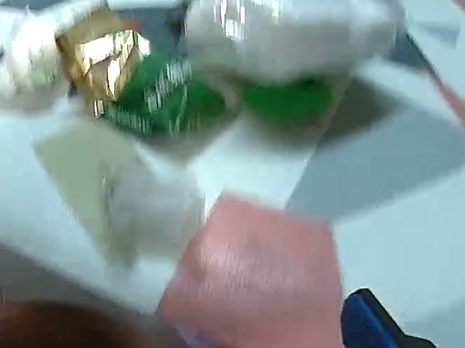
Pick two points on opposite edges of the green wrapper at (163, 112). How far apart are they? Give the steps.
Actual size ≈ 4.2 cm
Opposite edges: (144, 135), (194, 76)
Size in the image = √((194 - 144)² + (135 - 76)²) = 77 px
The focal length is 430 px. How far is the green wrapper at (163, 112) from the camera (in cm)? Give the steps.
Distance from the camera = focal length × actual size / size in the image = 430 × 4.2 / 77 = 23.5 cm
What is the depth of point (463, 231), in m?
0.183
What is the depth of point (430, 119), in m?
0.241
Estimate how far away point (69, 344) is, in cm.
36.7
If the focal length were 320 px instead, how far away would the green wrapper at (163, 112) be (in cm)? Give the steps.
Distance from the camera = focal length × actual size / size in the image = 320 × 4.2 / 77 = 17.5 cm
